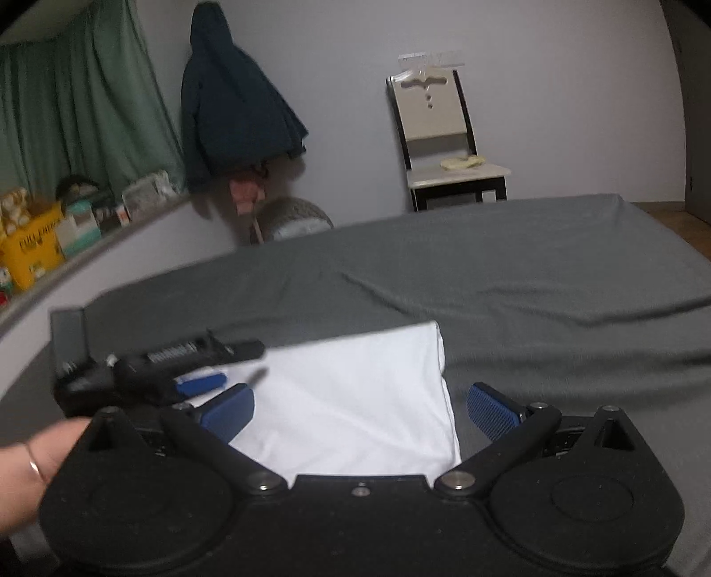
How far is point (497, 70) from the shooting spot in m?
1.23

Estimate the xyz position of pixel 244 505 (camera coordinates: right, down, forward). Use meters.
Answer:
(-0.021, 0.035, 0.049)

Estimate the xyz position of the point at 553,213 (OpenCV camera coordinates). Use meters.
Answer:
(0.349, -0.172, 0.514)

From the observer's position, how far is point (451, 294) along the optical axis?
1.203 feet

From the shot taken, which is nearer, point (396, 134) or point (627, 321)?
point (627, 321)

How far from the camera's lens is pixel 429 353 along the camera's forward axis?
25.9 centimetres

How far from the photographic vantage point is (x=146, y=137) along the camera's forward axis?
41.96 inches

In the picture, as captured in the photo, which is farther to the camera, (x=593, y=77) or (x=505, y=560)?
(x=593, y=77)

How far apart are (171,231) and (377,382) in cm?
130.3

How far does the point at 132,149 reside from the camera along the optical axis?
3.598ft

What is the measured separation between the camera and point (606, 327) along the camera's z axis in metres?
0.26

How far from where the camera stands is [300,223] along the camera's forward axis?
1549 mm

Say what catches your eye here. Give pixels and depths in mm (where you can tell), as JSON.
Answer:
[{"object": "cluttered ledge", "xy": [67, 231]}, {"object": "white garment", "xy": [356, 400], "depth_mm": 241}, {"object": "grey bed sheet", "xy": [511, 275], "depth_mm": 372}, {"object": "chair", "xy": [445, 133], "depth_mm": 1374}, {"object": "dark jacket", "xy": [236, 111], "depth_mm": 1130}]

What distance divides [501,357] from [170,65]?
1.69m

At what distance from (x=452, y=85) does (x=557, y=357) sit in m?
1.53

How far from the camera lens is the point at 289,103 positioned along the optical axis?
1.42 metres

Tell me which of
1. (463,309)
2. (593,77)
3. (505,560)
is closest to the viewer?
(505,560)

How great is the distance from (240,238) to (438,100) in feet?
4.19
